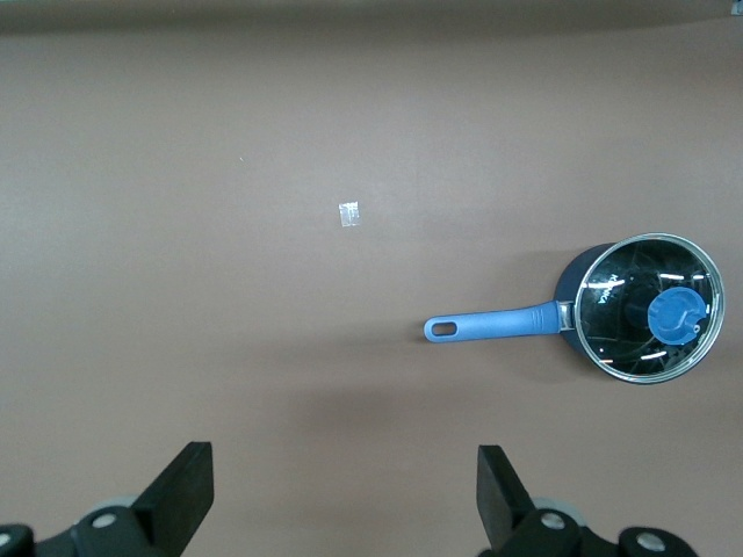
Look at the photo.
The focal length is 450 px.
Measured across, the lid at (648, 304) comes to 17.3 cm.
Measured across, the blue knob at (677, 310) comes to 5.8 cm.
